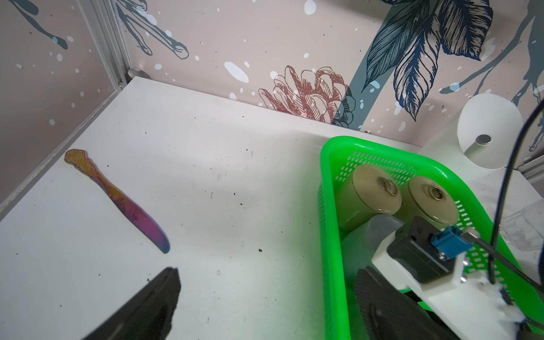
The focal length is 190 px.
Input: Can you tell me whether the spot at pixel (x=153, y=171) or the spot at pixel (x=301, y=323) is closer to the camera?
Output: the spot at pixel (x=301, y=323)
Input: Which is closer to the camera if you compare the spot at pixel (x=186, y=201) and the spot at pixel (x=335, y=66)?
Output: the spot at pixel (x=186, y=201)
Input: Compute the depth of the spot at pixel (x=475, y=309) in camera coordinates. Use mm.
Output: approximately 136 mm
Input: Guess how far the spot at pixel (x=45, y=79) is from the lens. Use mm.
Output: approximately 316 mm
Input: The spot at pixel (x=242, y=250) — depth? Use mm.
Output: approximately 275 mm
